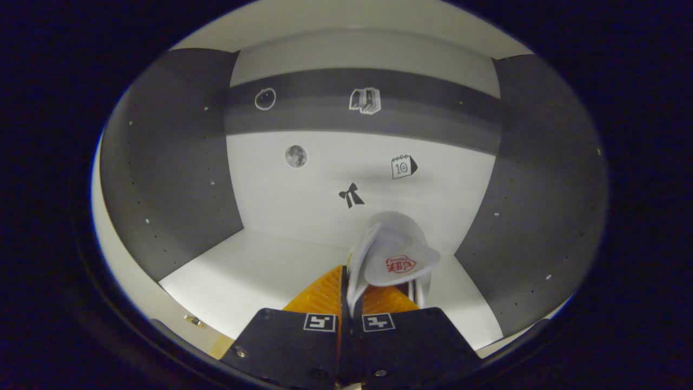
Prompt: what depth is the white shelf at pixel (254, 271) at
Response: 231 millimetres.

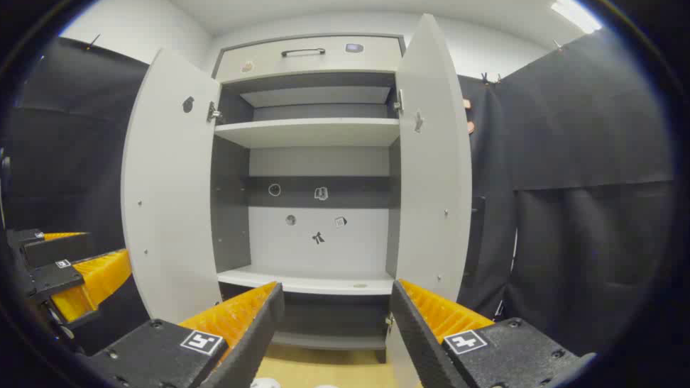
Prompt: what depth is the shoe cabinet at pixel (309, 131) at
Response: 584 millimetres.

